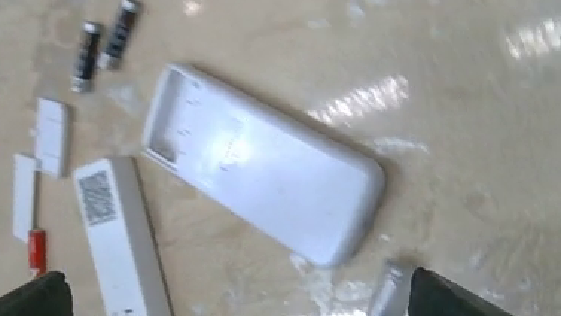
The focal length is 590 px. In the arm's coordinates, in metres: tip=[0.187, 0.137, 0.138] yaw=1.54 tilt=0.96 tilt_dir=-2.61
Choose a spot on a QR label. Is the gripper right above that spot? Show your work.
QR label: pixel (97, 191)
Where the gripper would land: (421, 230)
Error right in the image ≈ -0.181 m
Error up in the image ≈ 0.010 m
Image right, in the arm's axes = (cos(yaw), sin(yaw)) = (cos(1.54), sin(1.54)) = (0.031, 1.000)
Image up, in the arm's axes = (-sin(yaw), cos(yaw)) = (-1.000, 0.031)
Move = error right × image right + error up × image up = -0.181 × (0.031, 1.000) + 0.010 × (-1.000, 0.031) = (-0.016, -0.181) m
New position = tip + move = (0.187, 0.137) + (-0.016, -0.181) = (0.171, -0.044) m
Length of the move = √((-0.016)² + (-0.181)²) = 0.182 m
Lined up (within 0.02 m)? 0.182 ≥ 0.02, so no
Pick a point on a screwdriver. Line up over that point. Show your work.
Screwdriver: pixel (390, 295)
Where the gripper would land: (421, 230)
Error right in the image ≈ -0.013 m
Error up in the image ≈ -0.031 m
Image right, in the arm's axes = (cos(yaw), sin(yaw)) = (cos(1.54), sin(1.54)) = (0.031, 1.000)
Image up, in the arm's axes = (-sin(yaw), cos(yaw)) = (-1.000, 0.031)
Move = error right × image right + error up × image up = -0.013 × (0.031, 1.000) + (-0.031) × (-1.000, 0.031) = (0.031, -0.014) m
New position = tip + move = (0.187, 0.137) + (0.031, -0.014) = (0.218, 0.123) m
Length of the move = √(0.031² + (-0.014)²) = 0.034 m
Lined up before the move (within 0.02 m)? 0.034 ≥ 0.02, so no
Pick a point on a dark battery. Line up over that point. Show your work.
Dark battery: pixel (130, 8)
Where the gripper would land: (421, 230)
Error right in the image ≈ -0.164 m
Error up in the image ≈ 0.112 m
Image right, in the arm's axes = (cos(yaw), sin(yaw)) = (cos(1.54), sin(1.54)) = (0.031, 1.000)
Image up, in the arm's axes = (-sin(yaw), cos(yaw)) = (-1.000, 0.031)
Move = error right × image right + error up × image up = -0.164 × (0.031, 1.000) + 0.112 × (-1.000, 0.031) = (-0.117, -0.161) m
New position = tip + move = (0.187, 0.137) + (-0.117, -0.161) = (0.070, -0.024) m
Length of the move = √((-0.117)² + (-0.161)²) = 0.199 m
Lined up before the move (within 0.02 m)? 0.199 ≥ 0.02, so no
